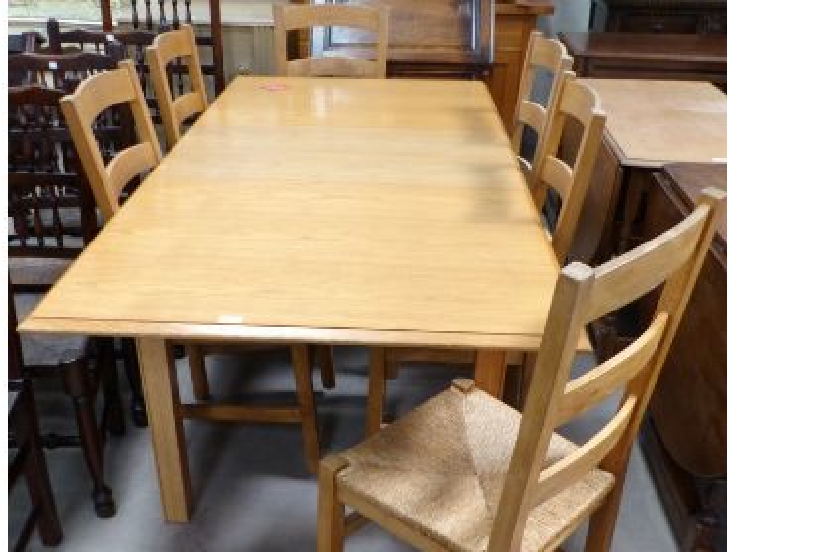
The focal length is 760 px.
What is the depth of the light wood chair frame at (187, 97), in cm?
221.7
